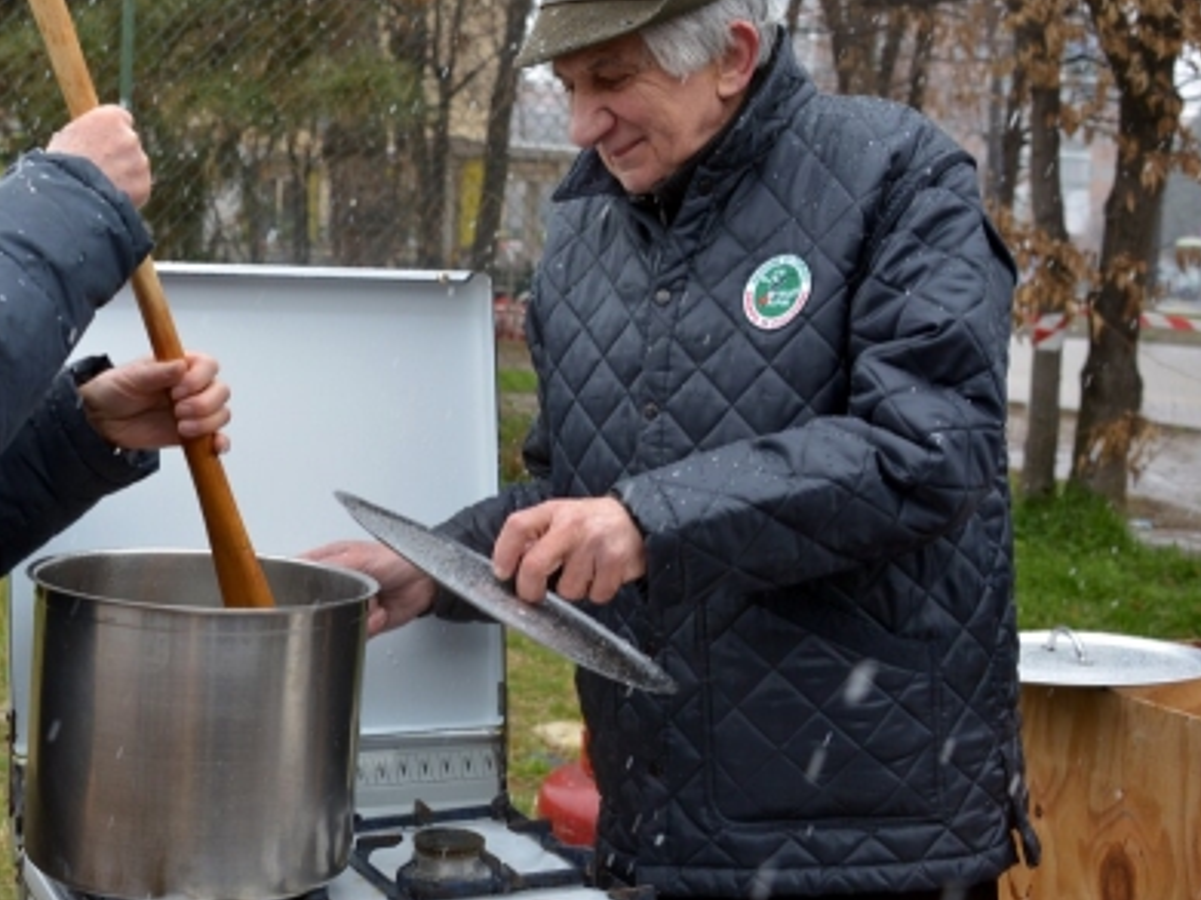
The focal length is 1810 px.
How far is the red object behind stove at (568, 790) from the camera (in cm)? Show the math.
Edges: (584, 733), (584, 848)
Actual size ≈ 21.9 cm
Size in the image = 848 - 733 = 115 px
Distance from the camera = focal length · actual size / size in the image = 1810 · 21.9 / 115 = 344.7 cm
